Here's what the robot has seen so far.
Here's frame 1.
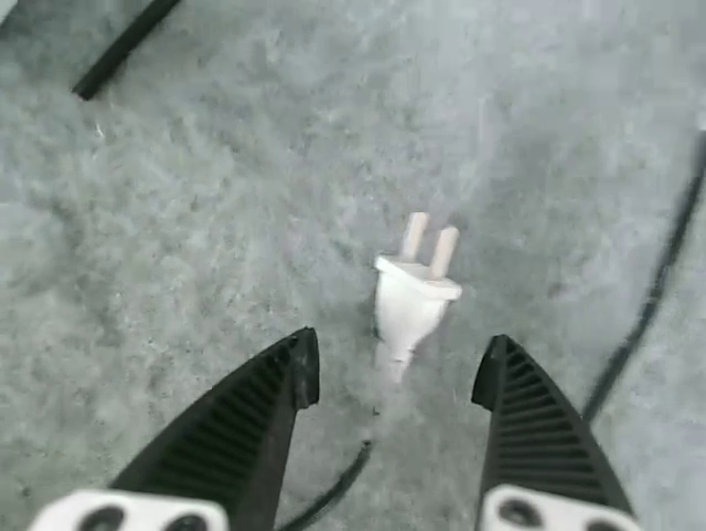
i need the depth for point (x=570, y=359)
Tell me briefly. I'd estimate 0.179 metres.
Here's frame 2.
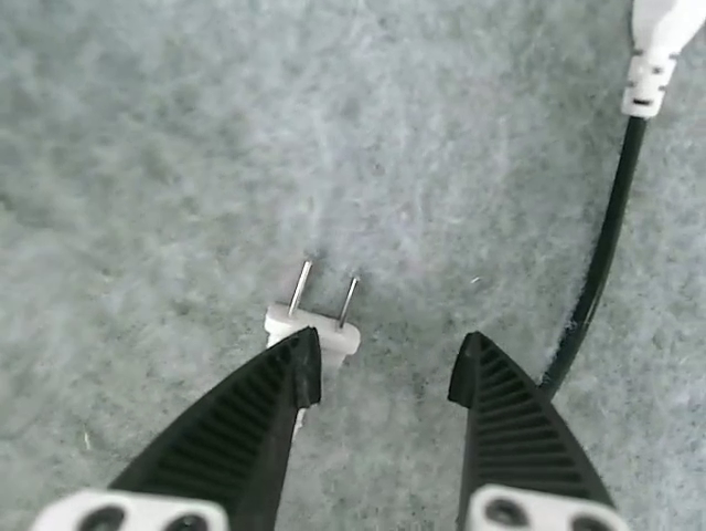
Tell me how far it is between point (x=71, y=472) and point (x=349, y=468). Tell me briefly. Straight line: 0.076 metres.
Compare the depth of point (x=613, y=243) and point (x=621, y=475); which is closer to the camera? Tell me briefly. Pretty sure it's point (x=613, y=243).
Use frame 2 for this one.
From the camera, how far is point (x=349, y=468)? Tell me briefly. Depth: 0.151 metres.
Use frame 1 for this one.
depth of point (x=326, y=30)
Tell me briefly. It's about 0.134 metres away.
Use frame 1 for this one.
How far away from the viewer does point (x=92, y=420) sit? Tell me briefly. I'd estimate 0.142 metres.
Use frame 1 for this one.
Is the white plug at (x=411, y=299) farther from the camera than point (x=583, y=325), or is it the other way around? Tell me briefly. Point (x=583, y=325).
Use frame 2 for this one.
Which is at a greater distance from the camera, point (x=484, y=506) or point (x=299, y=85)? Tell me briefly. Point (x=299, y=85) sits farther back.
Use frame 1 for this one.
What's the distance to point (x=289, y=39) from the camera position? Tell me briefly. Around 0.133 metres.
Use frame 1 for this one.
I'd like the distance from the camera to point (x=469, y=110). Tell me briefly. Maybe 0.149 metres.
